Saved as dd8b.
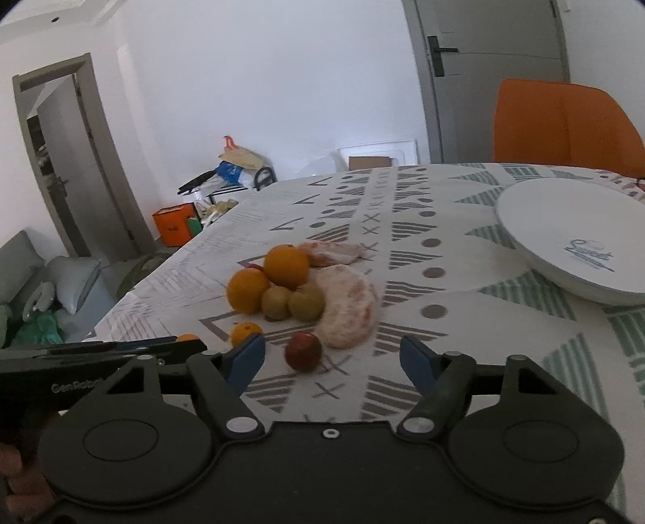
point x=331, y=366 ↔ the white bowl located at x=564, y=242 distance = 244 mm
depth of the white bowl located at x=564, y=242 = 226 mm
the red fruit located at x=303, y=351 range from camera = 183 mm
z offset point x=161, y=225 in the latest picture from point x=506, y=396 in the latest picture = 2309 mm
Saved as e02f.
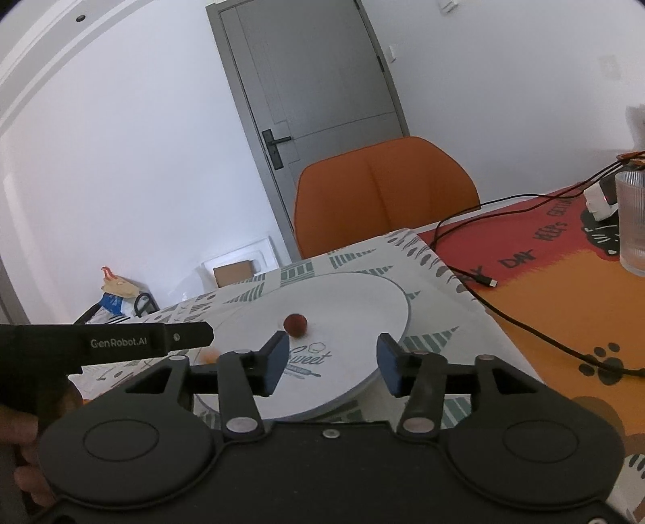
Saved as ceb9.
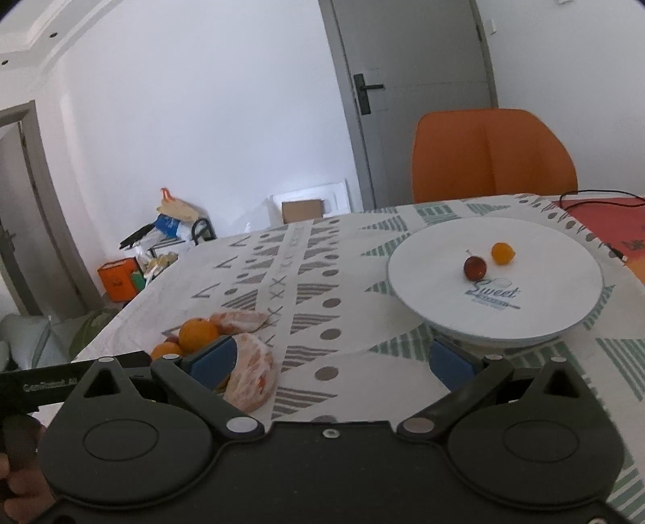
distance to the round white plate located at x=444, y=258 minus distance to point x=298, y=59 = -1081 mm
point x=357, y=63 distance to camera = 1374 mm
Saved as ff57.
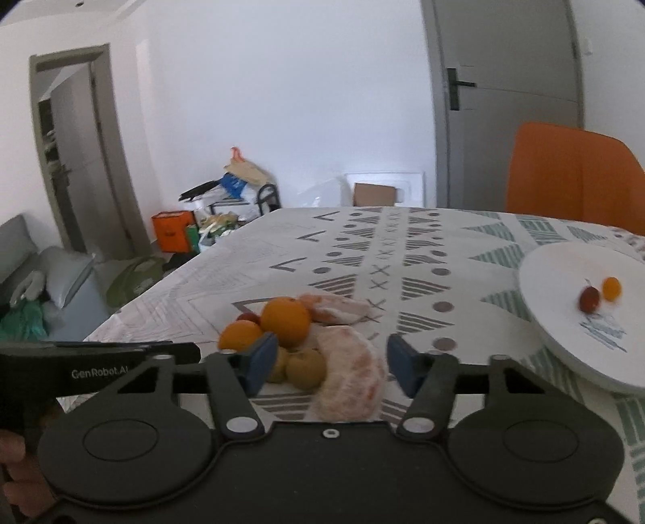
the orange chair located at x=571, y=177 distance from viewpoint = 548 mm
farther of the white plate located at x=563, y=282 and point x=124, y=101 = point x=124, y=101
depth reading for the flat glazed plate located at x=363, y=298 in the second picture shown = 306 mm
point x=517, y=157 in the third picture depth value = 658 mm
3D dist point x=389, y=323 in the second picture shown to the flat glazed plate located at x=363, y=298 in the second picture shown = 59 mm
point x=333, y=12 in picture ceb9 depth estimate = 1226 mm
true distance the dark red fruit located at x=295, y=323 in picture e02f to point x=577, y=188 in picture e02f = 610 mm
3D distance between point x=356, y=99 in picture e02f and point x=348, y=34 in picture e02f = 440 mm
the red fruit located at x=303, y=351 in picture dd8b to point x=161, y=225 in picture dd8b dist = 2683 mm
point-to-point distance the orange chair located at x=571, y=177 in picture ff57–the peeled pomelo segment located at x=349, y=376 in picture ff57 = 749 mm
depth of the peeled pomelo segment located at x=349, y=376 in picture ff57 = 189 mm
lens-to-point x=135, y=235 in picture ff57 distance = 2400 mm
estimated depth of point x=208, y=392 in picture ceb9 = 67 mm
